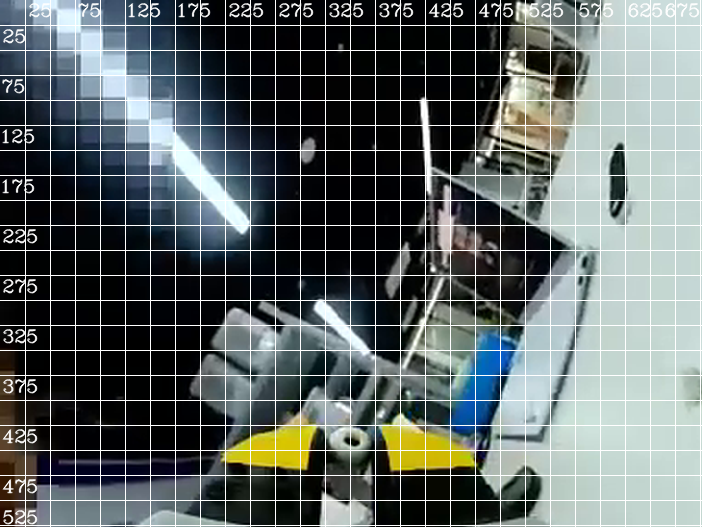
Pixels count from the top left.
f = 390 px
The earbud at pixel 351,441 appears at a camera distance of 11.4 cm.
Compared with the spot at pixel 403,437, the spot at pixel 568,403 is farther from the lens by 24.1 cm.
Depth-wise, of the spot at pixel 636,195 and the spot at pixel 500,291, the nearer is the spot at pixel 636,195.
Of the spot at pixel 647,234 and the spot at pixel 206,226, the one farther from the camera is the spot at pixel 206,226.
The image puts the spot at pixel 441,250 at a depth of 73.8 cm.
